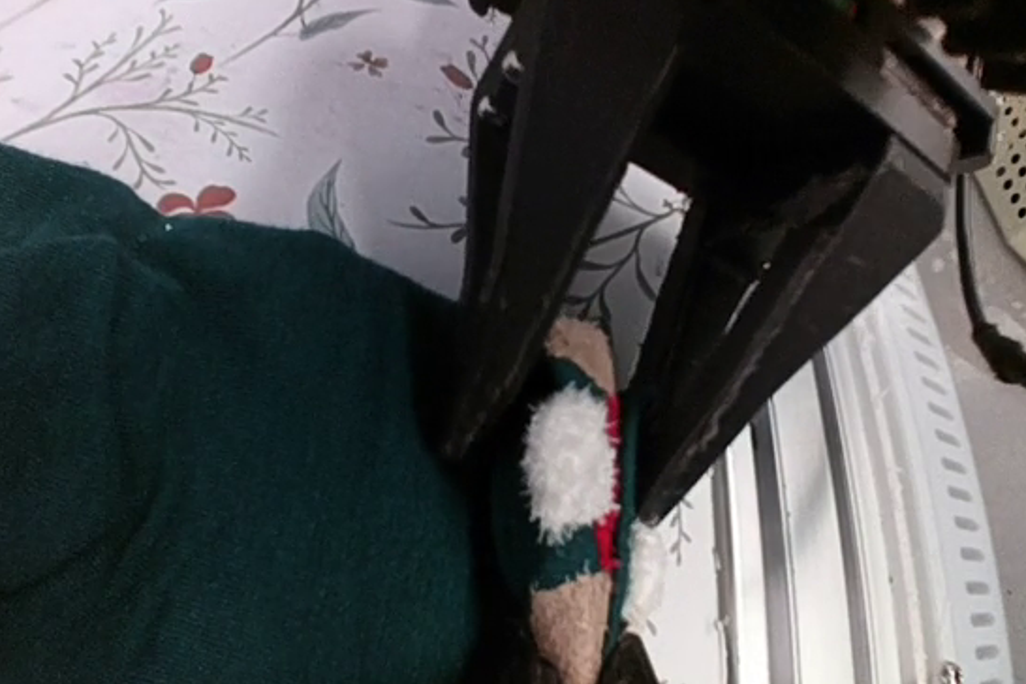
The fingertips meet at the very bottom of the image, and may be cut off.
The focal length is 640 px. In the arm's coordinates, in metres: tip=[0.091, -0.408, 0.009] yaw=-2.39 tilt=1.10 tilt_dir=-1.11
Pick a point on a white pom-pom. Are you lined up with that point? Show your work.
White pom-pom: at (572, 455)
Spot straight below the gripper: (551, 662)
Error right in the picture ≈ -0.013 m (measured in the arm's xy plane; from this camera angle, the point appears right of the landing spot)
Error up in the picture ≈ 0.026 m
Picture right, in the arm's axes = (cos(yaw), sin(yaw)) = (cos(-2.39), sin(-2.39)) = (-0.731, -0.683)
Picture up, in the arm's axes = (-sin(yaw), cos(yaw)) = (0.683, -0.731)
Move = error right × picture right + error up × picture up = -0.013 × (-0.731, -0.683) + 0.026 × (0.683, -0.731) = (0.027, -0.010) m
Goal = tip + move = (0.091, -0.408) + (0.027, -0.010) = (0.118, -0.418) m
Distance to move = √(0.027² + (-0.010)²) = 0.029 m
Lined up (within 0.02 m)? 0.029 ≥ 0.02, so no
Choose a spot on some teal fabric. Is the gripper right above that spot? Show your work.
Teal fabric: at (233, 592)
Spot straight below the gripper: (551, 662)
Error right in the picture ≈ -0.053 m
Error up in the picture ≈ 0.002 m
Picture right, in the arm's axes = (cos(yaw), sin(yaw)) = (cos(-2.39), sin(-2.39)) = (-0.731, -0.683)
Picture up, in the arm's axes = (-sin(yaw), cos(yaw)) = (0.683, -0.731)
Move = error right × picture right + error up × picture up = -0.053 × (-0.731, -0.683) + 0.002 × (0.683, -0.731) = (0.040, 0.035) m
Goal = tip + move = (0.091, -0.408) + (0.040, 0.035) = (0.131, -0.373) m
Distance to move = √(0.040² + 0.035²) = 0.053 m
Lined up (within 0.02 m)? 0.053 ≥ 0.02, so no
